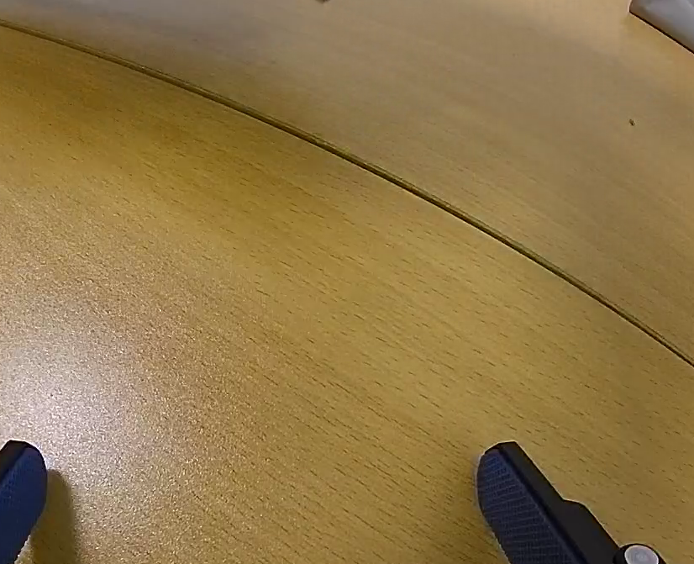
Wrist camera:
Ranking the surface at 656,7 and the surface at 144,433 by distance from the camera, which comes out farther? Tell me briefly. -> The surface at 656,7 is the farther one.
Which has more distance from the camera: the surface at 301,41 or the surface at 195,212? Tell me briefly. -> The surface at 301,41 is the farther one.
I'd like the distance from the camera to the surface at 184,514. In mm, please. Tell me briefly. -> 103mm from the camera.
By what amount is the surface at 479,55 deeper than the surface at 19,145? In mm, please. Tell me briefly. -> Looks like 82mm.
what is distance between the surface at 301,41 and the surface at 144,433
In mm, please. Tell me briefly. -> Approximately 207mm.
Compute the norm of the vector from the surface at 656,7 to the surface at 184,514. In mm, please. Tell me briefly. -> It comes to 514mm.
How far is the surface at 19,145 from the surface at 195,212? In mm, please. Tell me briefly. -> 91mm
